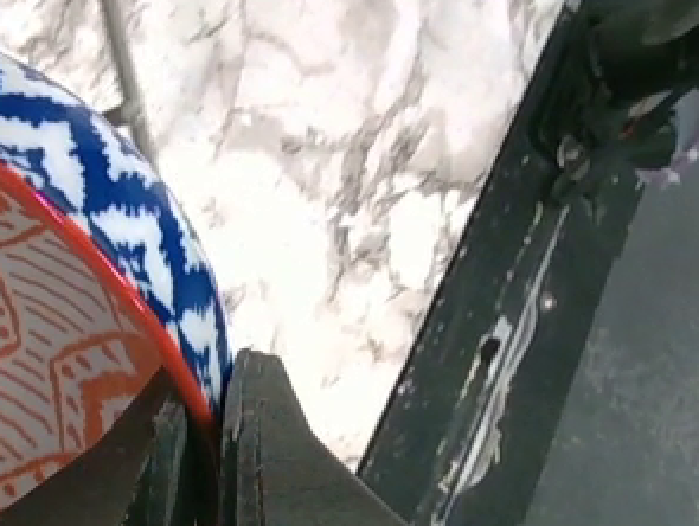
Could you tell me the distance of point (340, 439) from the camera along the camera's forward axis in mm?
471

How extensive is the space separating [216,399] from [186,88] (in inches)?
12.86

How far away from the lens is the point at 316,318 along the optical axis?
467mm

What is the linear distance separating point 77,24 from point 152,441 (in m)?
0.330

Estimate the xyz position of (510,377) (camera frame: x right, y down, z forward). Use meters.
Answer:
(0.093, 0.068, 0.557)

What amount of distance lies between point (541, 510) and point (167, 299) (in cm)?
48.9

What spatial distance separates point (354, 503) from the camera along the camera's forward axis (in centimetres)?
8.7

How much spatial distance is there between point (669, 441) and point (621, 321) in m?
0.097

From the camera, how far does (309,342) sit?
462 millimetres

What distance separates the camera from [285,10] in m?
0.472

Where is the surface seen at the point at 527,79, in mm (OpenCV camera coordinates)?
(111, -116, 598)

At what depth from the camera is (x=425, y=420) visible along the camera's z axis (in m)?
0.512

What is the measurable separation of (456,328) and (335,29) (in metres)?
0.179

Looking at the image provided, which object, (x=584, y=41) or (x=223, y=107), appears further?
(x=584, y=41)

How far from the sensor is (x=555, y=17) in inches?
24.65

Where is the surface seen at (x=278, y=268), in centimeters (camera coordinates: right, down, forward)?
(-3.5, 0.3, 45.3)

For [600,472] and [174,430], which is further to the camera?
[600,472]

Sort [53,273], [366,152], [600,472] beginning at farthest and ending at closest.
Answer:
1. [600,472]
2. [366,152]
3. [53,273]

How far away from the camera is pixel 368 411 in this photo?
48.5 centimetres

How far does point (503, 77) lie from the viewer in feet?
1.915

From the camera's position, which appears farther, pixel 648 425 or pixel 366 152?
pixel 648 425

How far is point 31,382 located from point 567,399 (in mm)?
469

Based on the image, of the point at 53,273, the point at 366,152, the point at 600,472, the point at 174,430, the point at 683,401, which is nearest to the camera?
the point at 174,430
